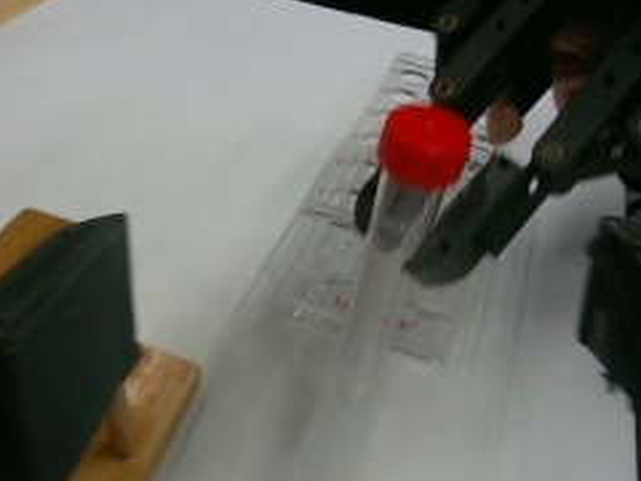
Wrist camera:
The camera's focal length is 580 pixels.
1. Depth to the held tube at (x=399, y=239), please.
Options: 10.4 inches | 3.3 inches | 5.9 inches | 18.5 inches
5.9 inches
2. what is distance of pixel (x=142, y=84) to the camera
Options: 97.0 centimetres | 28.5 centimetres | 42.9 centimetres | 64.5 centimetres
42.9 centimetres
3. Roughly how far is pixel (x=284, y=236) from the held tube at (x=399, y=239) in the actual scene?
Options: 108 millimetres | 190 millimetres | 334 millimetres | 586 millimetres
190 millimetres
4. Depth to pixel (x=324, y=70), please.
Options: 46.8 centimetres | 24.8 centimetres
46.8 centimetres
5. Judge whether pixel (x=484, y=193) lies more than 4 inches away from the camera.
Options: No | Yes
Yes
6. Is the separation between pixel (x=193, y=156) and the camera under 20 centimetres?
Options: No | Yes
No
